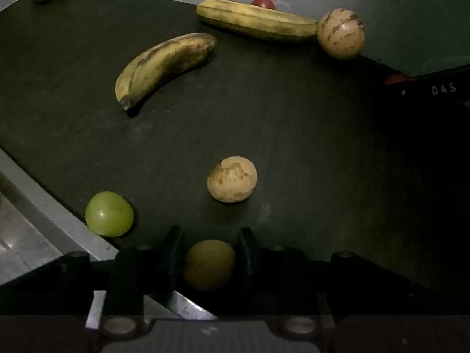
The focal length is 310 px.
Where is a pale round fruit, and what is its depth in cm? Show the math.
Location: (231, 178)
Edges: (206, 180), (257, 180)
Span in the image = 257 - 206 = 51 px
Real span ≈ 2.9 cm
Distance from the camera = focal length * real span / span in the image = 310 * 2.9 / 51 = 17.6 cm
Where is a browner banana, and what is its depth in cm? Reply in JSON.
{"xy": [165, 66], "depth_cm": 23.7}
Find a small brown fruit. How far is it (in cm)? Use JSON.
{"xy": [209, 264], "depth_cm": 14.3}
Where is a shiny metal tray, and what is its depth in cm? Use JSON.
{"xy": [12, 239], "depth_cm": 16.3}
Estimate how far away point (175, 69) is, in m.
0.249
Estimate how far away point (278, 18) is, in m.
0.277
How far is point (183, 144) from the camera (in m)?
0.217
